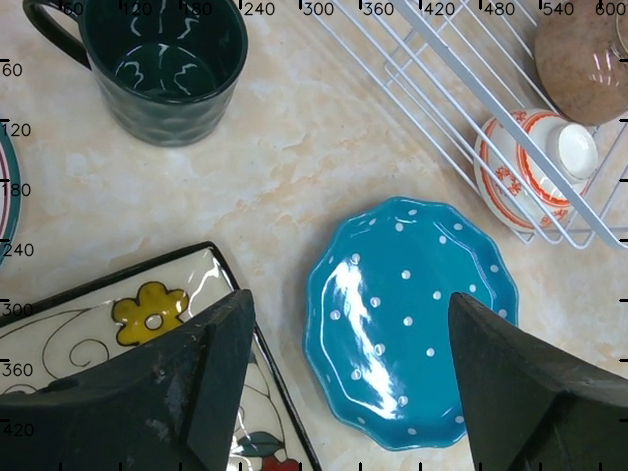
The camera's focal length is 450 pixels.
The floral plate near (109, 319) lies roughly 201 millimetres from the fingertips.
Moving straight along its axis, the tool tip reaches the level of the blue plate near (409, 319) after 110 millimetres.
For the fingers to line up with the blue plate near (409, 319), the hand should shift 50 millimetres to the right.
